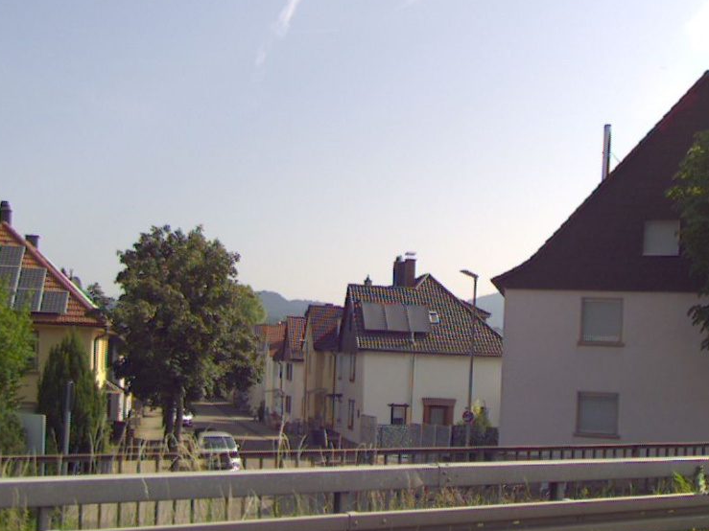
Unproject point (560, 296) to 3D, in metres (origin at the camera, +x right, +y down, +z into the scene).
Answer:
(6.72, 1.02, 31.08)

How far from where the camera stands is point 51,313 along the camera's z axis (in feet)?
118

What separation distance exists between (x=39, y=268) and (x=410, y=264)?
2525 cm

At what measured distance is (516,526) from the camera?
6785 mm

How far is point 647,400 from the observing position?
30143mm

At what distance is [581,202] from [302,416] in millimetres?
43150

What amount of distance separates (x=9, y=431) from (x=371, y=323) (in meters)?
38.7

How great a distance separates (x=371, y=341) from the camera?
52442 millimetres

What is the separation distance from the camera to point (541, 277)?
3124cm

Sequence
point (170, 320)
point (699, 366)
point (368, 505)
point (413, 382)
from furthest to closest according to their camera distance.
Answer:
point (413, 382)
point (699, 366)
point (170, 320)
point (368, 505)

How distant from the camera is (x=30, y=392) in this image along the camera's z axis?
118 ft

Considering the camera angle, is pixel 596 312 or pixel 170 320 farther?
pixel 596 312

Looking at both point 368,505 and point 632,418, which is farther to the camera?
point 632,418

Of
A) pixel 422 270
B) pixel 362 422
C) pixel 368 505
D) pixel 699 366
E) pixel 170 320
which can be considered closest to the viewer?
pixel 368 505

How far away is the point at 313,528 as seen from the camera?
6.01m

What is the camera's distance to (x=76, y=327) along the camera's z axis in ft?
120

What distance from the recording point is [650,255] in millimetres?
30476

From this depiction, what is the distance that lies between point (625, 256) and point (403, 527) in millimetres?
25850

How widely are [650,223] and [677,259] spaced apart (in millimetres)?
1407

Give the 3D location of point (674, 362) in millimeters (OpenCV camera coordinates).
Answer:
(10196, 2996, 30080)

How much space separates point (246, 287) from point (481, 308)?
93.7 feet

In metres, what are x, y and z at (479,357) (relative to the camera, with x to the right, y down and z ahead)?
(7.12, 5.11, 54.12)

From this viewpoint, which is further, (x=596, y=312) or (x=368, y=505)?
(x=596, y=312)
